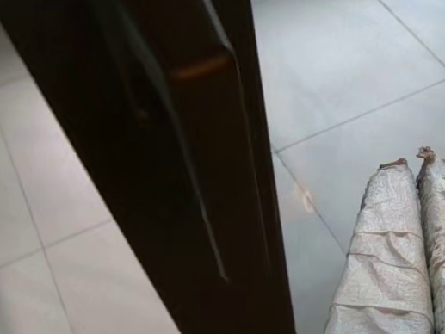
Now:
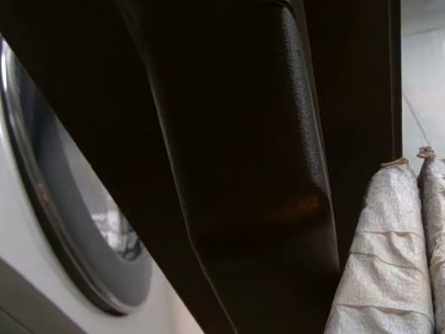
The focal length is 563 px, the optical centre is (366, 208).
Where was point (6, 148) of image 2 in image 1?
out of view
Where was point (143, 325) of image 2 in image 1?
out of view
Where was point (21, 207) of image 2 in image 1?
out of view
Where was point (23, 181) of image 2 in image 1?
out of view
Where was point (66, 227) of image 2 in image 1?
out of view
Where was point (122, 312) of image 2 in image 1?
out of view
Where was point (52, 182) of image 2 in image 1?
out of view
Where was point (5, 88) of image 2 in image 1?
out of view
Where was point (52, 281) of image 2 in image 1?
out of view
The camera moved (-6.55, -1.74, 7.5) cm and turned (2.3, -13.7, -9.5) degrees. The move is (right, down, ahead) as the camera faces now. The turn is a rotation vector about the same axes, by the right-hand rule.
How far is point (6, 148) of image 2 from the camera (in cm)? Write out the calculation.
In image 1: out of view, so can't triangulate
Depth by eye ≈ 62.8 cm
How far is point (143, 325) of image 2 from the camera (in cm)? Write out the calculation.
In image 1: out of view, so can't triangulate
Depth by eye ≈ 97.1 cm
